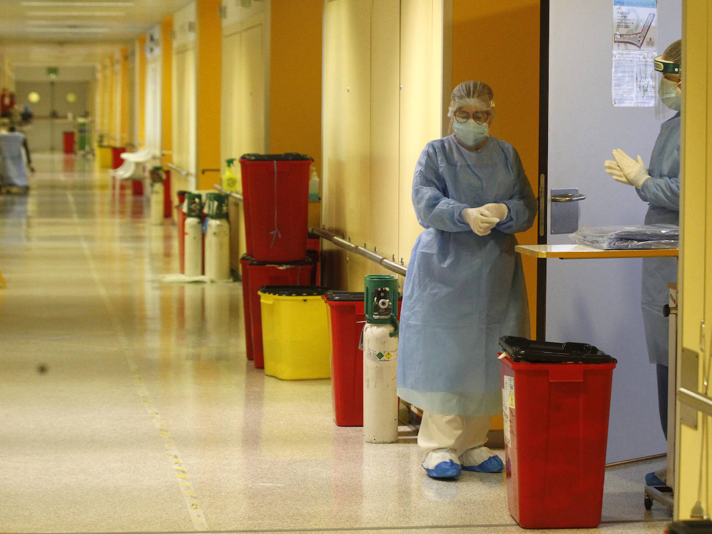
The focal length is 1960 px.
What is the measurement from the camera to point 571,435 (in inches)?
245

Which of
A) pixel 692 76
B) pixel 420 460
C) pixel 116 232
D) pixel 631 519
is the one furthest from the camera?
pixel 116 232

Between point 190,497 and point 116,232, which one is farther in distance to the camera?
point 116,232

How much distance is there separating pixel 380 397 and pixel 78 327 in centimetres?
565

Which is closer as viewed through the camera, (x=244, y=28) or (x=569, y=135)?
(x=569, y=135)

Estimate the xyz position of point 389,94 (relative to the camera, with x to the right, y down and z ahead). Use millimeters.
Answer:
(168, -859, 9781)

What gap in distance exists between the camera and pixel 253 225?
11.6 metres

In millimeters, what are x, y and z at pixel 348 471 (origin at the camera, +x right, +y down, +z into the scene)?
(-31, 795, 7617)

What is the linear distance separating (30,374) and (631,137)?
14.6ft

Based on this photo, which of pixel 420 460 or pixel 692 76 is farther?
pixel 420 460

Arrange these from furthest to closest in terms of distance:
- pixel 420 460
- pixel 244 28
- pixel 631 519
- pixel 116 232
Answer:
pixel 116 232 → pixel 244 28 → pixel 420 460 → pixel 631 519

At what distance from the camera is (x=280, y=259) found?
457 inches

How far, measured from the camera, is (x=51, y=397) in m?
9.84

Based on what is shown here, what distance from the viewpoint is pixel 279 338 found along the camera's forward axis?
10.5 meters

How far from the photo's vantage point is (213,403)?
31.6 feet

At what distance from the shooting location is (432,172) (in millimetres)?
7336

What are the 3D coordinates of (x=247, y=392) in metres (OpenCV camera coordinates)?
(-0.56, 0.65, 10.11)

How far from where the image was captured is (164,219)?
30.0 m

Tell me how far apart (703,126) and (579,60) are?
319cm

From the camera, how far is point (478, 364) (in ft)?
23.6

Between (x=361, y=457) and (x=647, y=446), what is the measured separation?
1156 millimetres

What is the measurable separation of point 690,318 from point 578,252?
166 centimetres

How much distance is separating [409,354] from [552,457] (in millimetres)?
1228
